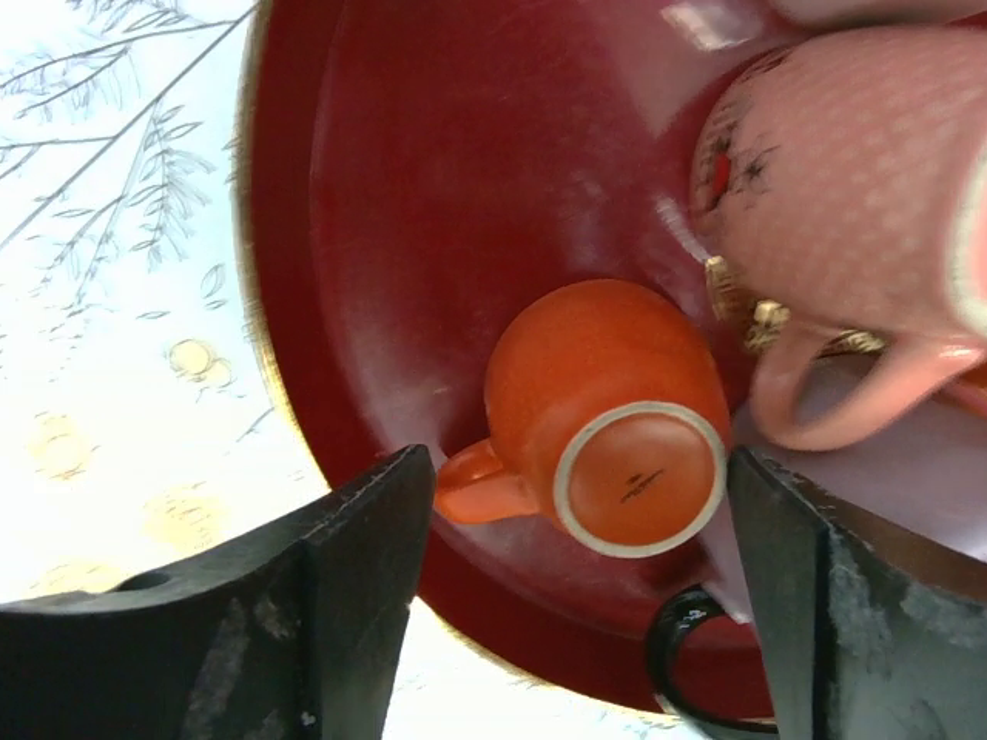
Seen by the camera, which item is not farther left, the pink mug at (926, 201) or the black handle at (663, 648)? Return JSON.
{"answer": "the pink mug"}
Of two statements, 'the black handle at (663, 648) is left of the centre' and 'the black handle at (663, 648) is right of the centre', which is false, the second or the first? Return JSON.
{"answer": "the first"}
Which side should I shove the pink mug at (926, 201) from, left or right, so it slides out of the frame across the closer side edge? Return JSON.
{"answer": "left"}
